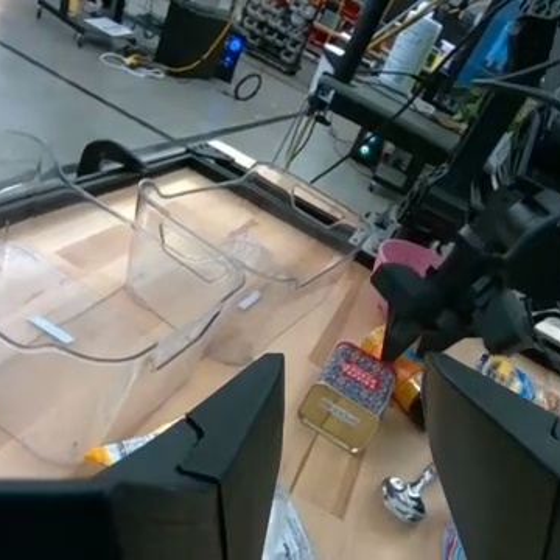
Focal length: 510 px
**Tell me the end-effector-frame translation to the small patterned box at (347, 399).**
18 mm to the right, 176 mm down and 263 mm forward

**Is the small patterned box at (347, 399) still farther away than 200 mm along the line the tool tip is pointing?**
yep

